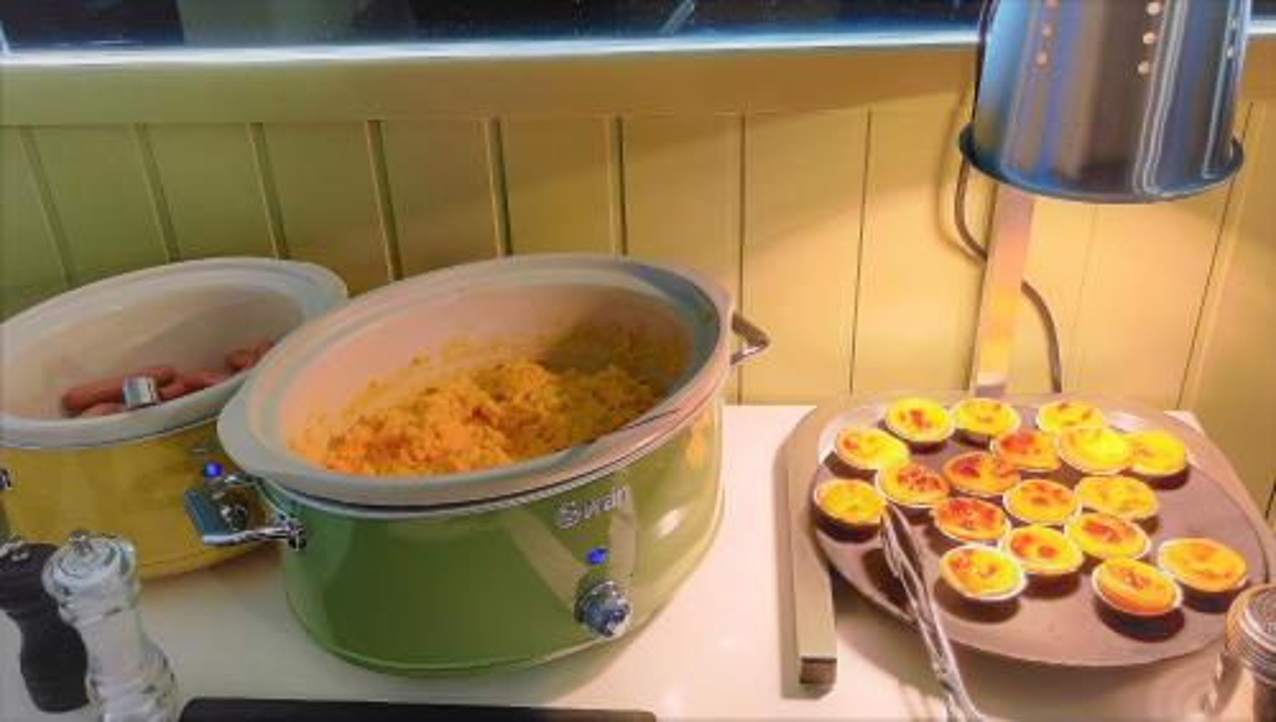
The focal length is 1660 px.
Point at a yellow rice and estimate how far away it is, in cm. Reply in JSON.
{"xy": [488, 419], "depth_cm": 130.4}
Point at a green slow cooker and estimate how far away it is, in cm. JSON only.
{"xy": [488, 521], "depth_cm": 110.7}
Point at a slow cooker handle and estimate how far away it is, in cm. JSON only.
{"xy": [233, 516], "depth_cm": 121.2}
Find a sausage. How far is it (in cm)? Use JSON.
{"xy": [111, 389], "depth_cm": 133.3}
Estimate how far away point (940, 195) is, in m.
1.40
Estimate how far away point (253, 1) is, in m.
1.41
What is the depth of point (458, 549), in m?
1.11
